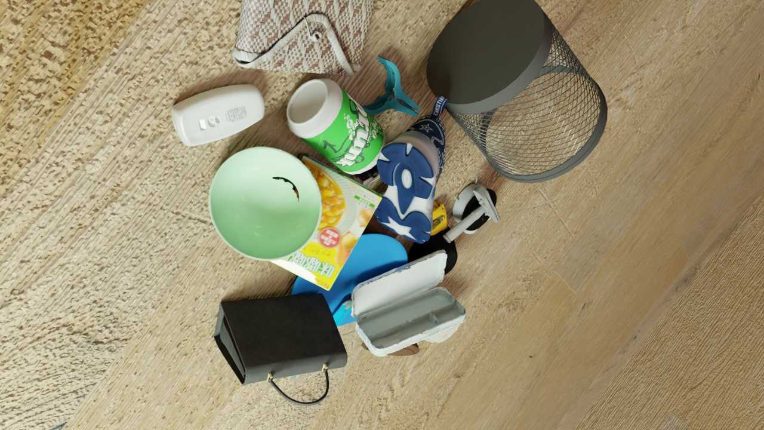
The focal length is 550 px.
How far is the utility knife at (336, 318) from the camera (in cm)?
101.9
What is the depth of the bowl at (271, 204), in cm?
74.4
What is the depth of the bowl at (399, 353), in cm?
112.7
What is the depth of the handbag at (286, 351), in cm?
83.9
